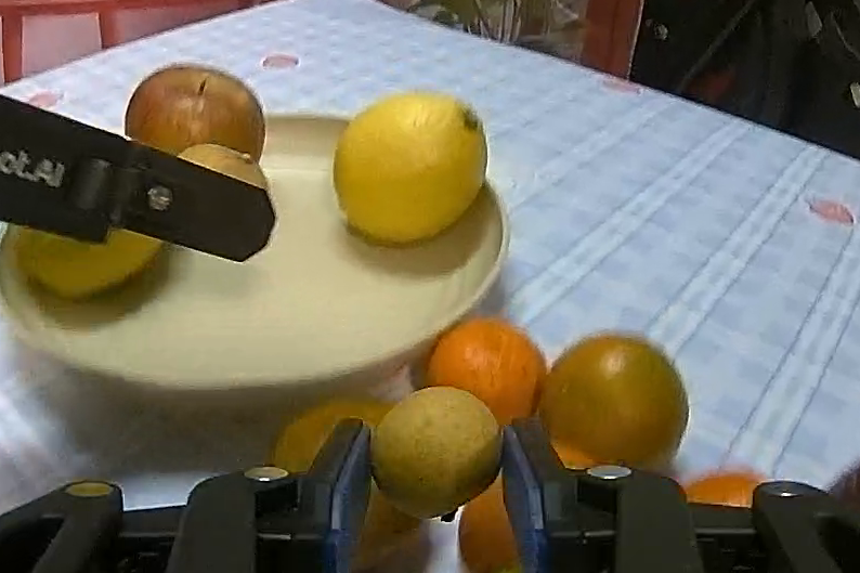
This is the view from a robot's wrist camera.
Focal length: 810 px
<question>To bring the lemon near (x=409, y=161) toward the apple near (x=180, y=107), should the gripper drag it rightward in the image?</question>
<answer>No</answer>
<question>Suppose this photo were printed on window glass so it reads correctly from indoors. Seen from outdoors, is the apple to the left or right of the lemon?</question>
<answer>Right</answer>
